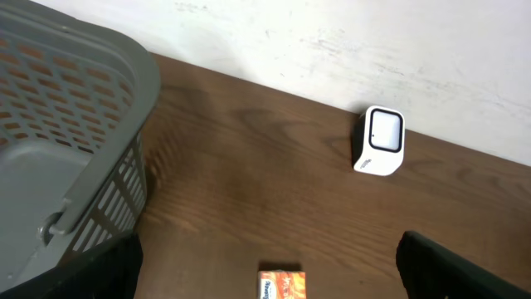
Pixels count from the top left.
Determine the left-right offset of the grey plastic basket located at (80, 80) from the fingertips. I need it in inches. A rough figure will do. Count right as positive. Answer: -9
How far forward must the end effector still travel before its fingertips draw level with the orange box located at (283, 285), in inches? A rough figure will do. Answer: 8
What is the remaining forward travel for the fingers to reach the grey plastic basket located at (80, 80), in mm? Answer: 252
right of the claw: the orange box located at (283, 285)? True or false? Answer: true
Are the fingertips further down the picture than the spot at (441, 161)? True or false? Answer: true
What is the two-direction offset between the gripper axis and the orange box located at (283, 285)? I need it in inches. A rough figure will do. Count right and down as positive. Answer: 1, 11
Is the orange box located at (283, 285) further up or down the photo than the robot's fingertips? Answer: down
